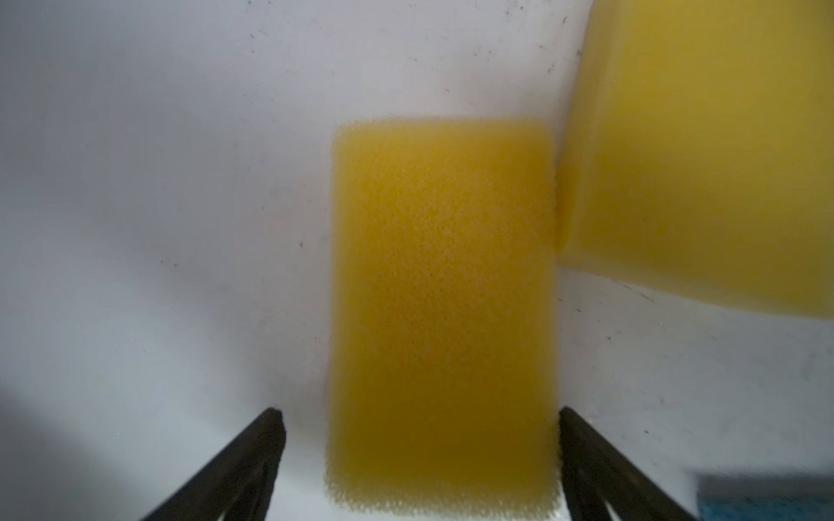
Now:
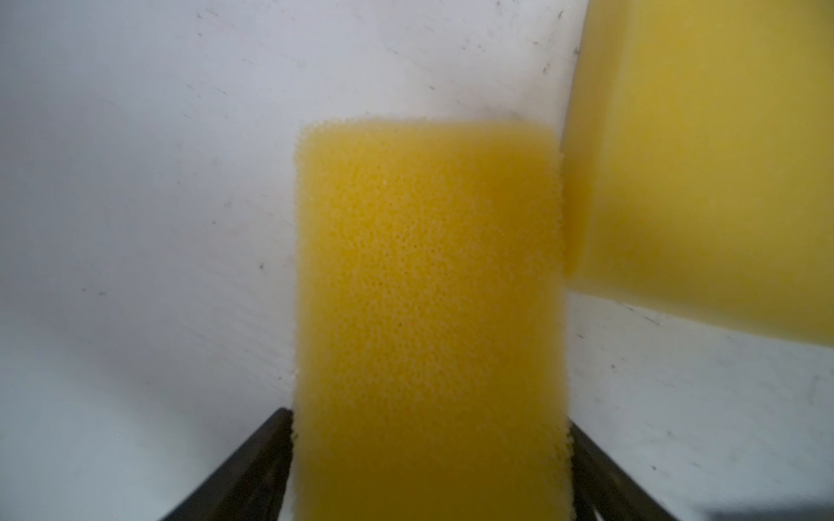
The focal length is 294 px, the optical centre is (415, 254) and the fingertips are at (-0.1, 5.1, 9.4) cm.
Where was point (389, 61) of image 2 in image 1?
[410, 67]
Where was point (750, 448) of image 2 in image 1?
[744, 419]
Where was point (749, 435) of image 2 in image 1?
[741, 406]
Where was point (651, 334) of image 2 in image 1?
[646, 310]
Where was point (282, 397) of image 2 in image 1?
[318, 356]
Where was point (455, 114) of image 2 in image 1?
[466, 113]
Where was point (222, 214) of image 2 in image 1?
[269, 199]
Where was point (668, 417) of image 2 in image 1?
[661, 386]
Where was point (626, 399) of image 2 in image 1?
[620, 368]
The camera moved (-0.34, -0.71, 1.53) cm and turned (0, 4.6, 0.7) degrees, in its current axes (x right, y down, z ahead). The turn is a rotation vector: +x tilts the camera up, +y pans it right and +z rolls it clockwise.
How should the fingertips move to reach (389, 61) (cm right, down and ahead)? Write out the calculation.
Same point in image 1: (410, 67)
Lens distortion: small
With the camera's turn undone = (410, 67) rotated by (0, -4.6, -0.7) degrees = (384, 66)
Disparity in x = 384 - 389 = -5 px, too small to triangulate
Depth by eye: about 10.2 cm
Right of the camera: about -0.9 cm
Down from the camera: about -6.2 cm
Offset = (right, down, depth) - fingertips = (-0.9, -6.2, 10.2) - (-0.1, 5.1, 9.4) = (-0.8, -11.3, 0.8) cm
Between the fingers? no
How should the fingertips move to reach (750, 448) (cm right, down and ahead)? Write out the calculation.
Same point in image 1: (744, 419)
Lens distortion: small
With the camera's turn undone = (744, 419) rotated by (0, -4.6, -0.7) degrees = (697, 402)
Disparity in x = 697 - 750 = -53 px
Pixels from centre = 697 - 415 = 282 px
Depth = (focal length * move right - pixels from centre * move ahead) / disparity = (294 * (-0.34) - 282 * 1.53) / (-53) = (-99.96 - 431.46) / (-53) = -531.42 / (-53) = 10.0 cm
Right of the camera: about 11.4 cm
Down from the camera: about 6.2 cm
Offset = (right, down, depth) - fingertips = (11.4, 6.2, 10.0) - (-0.1, 5.1, 9.4) = (11.5, 1.1, 0.6) cm
Between the fingers? no
